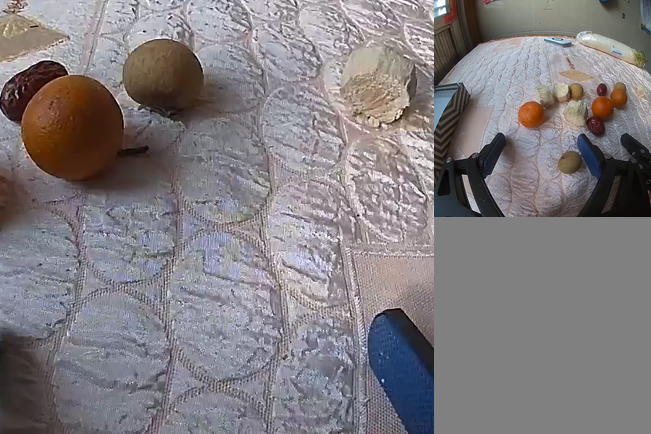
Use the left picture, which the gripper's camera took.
In reality, the oranges at (72, 127) is 3.2 centimeters wide.
The estimated width of the tan fruit at (163, 74) is 2.9 centimeters.
Looking at the tan fruit at (163, 74) and the oranges at (72, 127), the one further back is the tan fruit.
